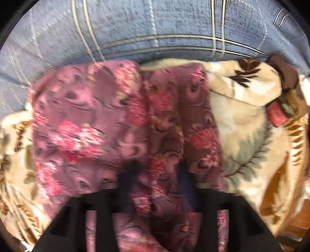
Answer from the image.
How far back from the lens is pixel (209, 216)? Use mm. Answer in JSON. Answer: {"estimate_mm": 47}
